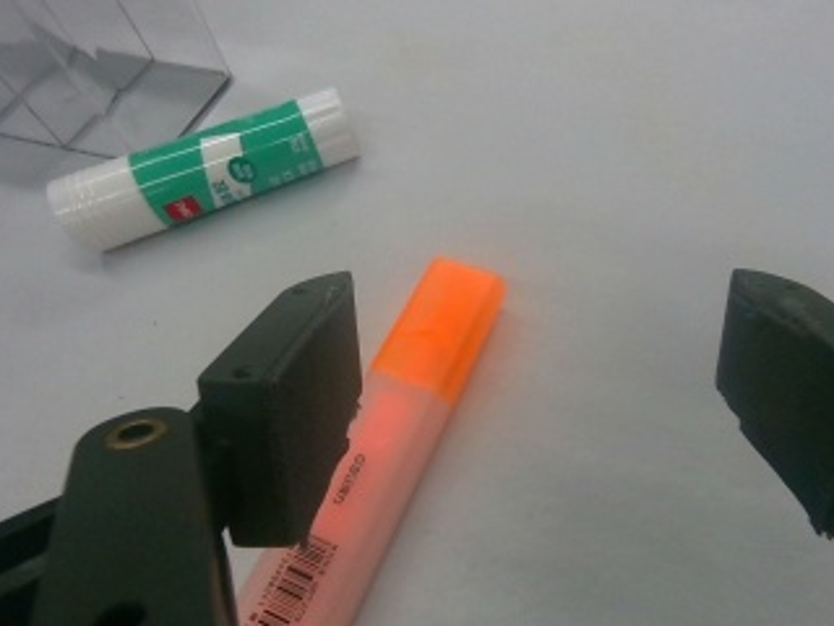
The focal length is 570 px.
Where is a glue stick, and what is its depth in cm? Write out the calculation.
Position in the image: (204, 168)
Edge pixels: (61, 222), (349, 120)
Span in the image = √((349 - 61)² + (222 - 120)²) = 306 px
Actual span ≈ 9.5 cm
Depth = focal length · actual span / span in the image = 570 · 9.5 / 306 = 17.7 cm
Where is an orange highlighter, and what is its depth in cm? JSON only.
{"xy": [431, 342], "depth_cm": 15.0}
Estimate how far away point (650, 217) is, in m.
0.190
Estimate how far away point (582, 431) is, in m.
0.152
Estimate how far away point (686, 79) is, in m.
0.227
